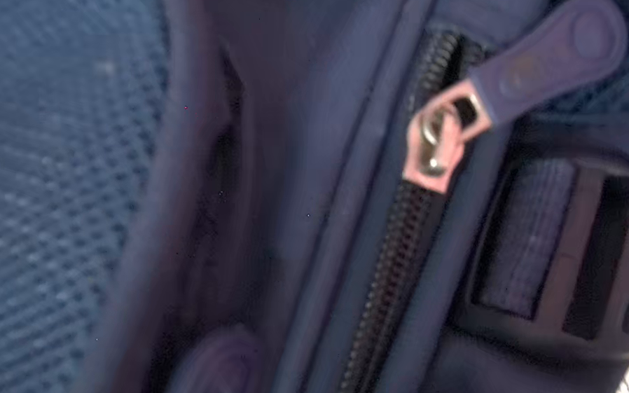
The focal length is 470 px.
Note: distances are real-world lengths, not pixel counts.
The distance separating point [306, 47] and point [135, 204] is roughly 32 millimetres.
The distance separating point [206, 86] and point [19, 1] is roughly 32 millimetres.
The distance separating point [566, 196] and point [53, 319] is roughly 69 millimetres.
